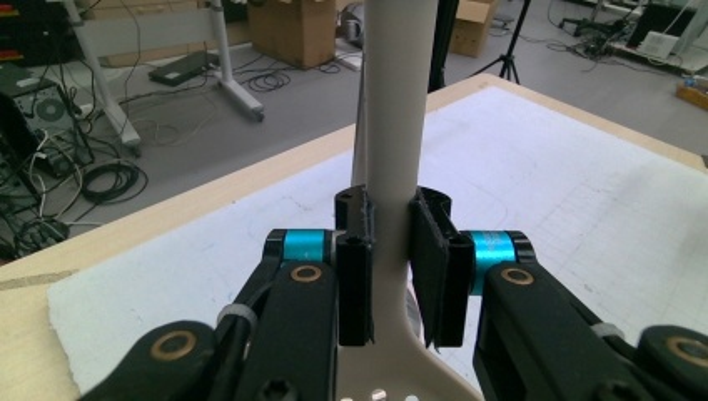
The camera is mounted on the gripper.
pixel (348, 62) distance from the spoon handle at (393, 151) ... 244.1 cm
distance from camera to pixel (575, 239) ... 43.0 cm
greater camera distance (pixel (85, 172), the spoon handle at (393, 151)) ... pixel (85, 172)
pixel (665, 59) minus pixel (348, 62) depth ... 44.0 cm
